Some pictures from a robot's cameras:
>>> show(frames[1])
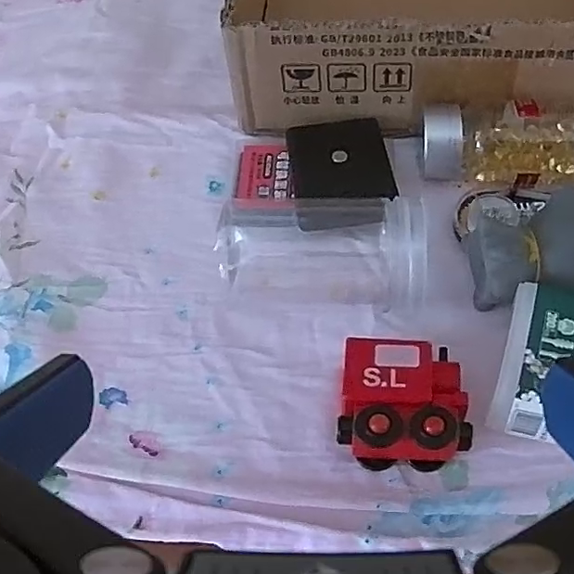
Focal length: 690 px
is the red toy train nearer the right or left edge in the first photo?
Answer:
right
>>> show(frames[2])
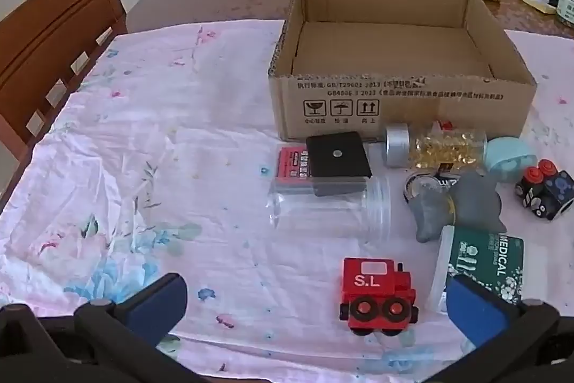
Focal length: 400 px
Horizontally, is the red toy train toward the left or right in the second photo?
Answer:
right
